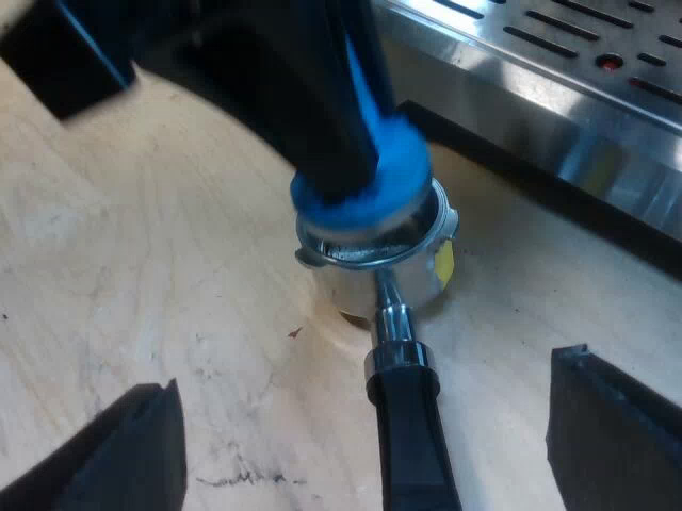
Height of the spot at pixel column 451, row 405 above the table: 0 cm
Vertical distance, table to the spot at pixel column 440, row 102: 3 cm
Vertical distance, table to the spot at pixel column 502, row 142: 3 cm
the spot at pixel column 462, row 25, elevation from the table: 6 cm
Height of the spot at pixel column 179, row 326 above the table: 0 cm
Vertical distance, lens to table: 22 cm
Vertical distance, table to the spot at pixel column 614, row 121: 5 cm
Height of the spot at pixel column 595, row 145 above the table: 5 cm
